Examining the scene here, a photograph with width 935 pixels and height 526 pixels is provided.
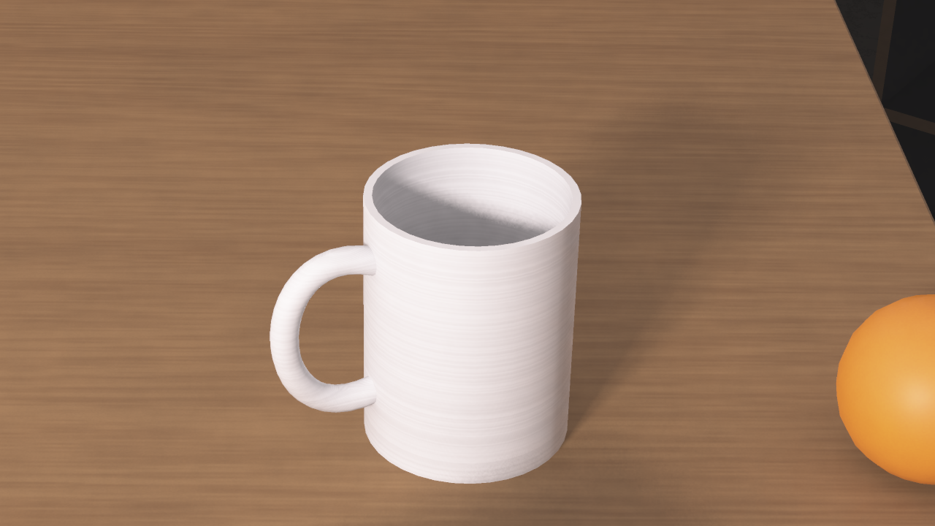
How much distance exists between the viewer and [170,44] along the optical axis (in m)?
1.001

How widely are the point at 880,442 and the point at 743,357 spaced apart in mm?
100

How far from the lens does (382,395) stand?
2.281ft

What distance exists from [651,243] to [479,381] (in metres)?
0.191

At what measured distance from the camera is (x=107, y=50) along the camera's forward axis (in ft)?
3.257

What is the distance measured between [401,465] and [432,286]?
3.17 inches

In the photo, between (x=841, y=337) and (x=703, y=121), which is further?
(x=703, y=121)

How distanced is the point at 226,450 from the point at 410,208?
110 mm

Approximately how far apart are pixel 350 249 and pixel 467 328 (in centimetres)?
4.8

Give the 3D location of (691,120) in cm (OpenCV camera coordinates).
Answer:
(10.8, -6.8, 94.2)

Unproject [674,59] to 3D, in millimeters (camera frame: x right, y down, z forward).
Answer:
(106, -104, 1000)

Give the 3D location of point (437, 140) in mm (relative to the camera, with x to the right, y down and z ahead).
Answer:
(-14, -57, 918)

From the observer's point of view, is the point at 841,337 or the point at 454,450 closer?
the point at 454,450

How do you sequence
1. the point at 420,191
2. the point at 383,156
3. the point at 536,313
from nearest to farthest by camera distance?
the point at 536,313
the point at 420,191
the point at 383,156

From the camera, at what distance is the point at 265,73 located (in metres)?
0.975

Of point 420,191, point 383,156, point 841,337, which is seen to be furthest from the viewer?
point 383,156

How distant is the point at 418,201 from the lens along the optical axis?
71.3 cm

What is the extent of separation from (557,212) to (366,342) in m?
0.083

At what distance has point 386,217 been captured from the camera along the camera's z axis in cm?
70.3

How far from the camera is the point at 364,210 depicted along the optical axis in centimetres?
67.6

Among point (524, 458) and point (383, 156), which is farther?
point (383, 156)

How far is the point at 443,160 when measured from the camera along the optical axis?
2.327 ft

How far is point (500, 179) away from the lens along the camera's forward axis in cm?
71.3
